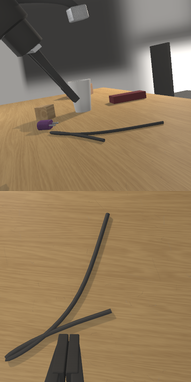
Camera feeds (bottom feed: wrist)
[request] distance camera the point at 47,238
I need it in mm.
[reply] It's about 237 mm away.
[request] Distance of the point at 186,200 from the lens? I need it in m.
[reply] 0.25 m, roughly.
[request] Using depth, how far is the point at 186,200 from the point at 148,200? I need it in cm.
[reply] 5 cm or so.
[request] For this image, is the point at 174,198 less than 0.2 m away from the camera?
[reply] No.
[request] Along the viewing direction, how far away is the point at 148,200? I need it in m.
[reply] The depth is 0.25 m.
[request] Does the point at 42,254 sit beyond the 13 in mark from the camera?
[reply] No.
